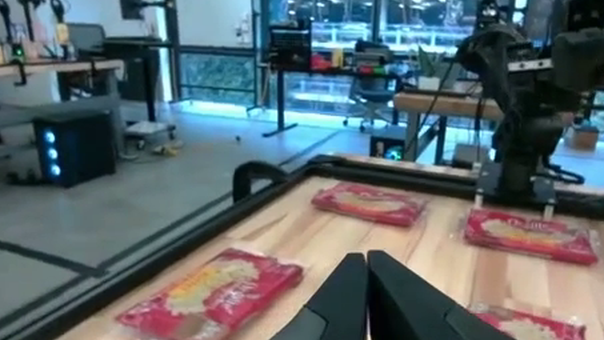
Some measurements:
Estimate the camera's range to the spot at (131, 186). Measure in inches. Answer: 126.6in
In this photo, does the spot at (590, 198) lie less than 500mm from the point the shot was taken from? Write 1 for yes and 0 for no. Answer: 0
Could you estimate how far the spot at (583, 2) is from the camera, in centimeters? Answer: 49.2cm
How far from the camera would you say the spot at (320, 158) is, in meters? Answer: 0.890m
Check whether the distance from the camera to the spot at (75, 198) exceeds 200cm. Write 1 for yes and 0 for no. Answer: 1
